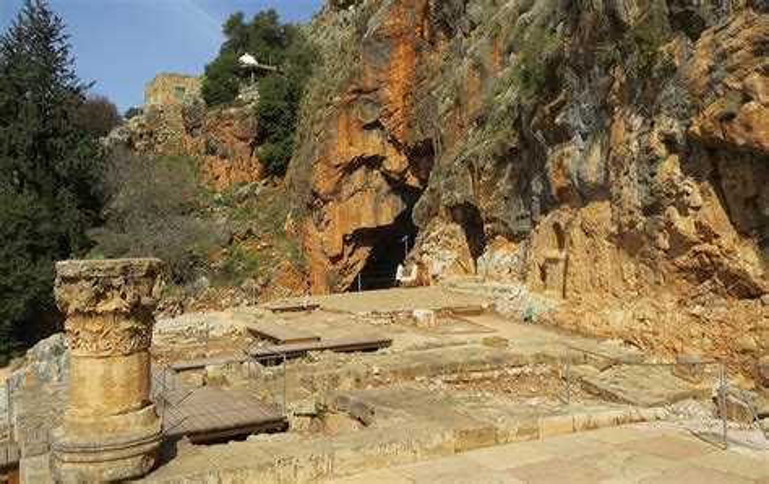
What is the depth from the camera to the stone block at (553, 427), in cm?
646.5
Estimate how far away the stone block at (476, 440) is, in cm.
598.4
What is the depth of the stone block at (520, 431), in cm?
621.9
